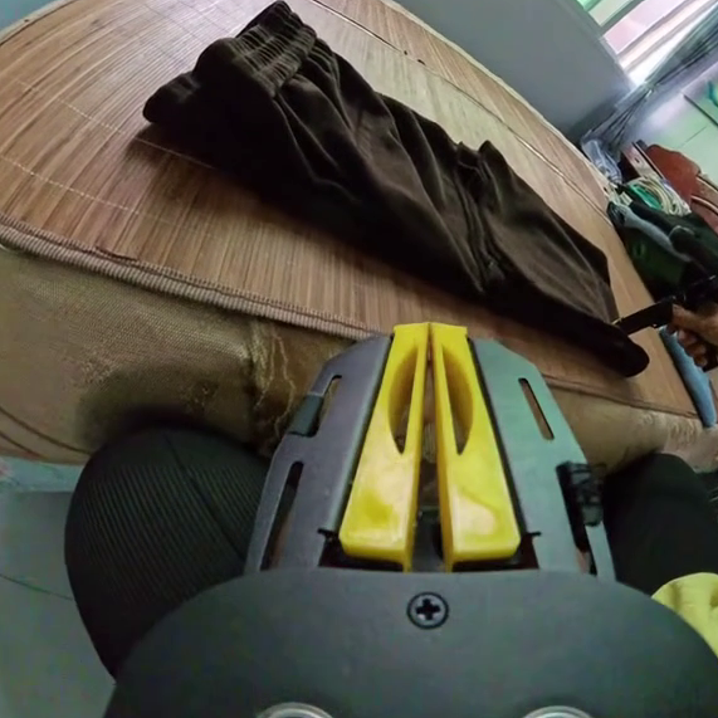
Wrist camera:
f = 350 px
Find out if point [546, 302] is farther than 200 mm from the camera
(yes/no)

Yes.

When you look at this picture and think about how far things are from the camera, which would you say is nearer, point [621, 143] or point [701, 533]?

Point [701, 533].

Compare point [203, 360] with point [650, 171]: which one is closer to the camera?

Point [203, 360].

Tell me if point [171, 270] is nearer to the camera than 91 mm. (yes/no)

No.

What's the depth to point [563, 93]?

1796 mm.

